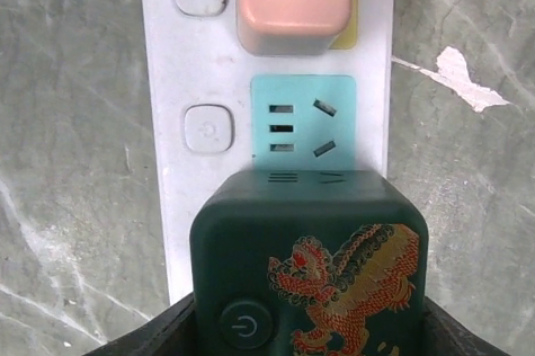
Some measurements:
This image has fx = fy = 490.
The approach-axis offset between the TCP and the brown USB adapter at column 294, row 3 is 1.1 inches.
Measured left/right from the fingertips, the power strip at column 207, row 74 sits 1.4 inches to the left.
The Euclidean distance from the gripper fingertips to the orange dragon at column 347, row 285 is 1.5 inches.
Compared with the fingertips, the brown USB adapter at column 294, row 3 sits off to the side by 0.1 inches to the left.
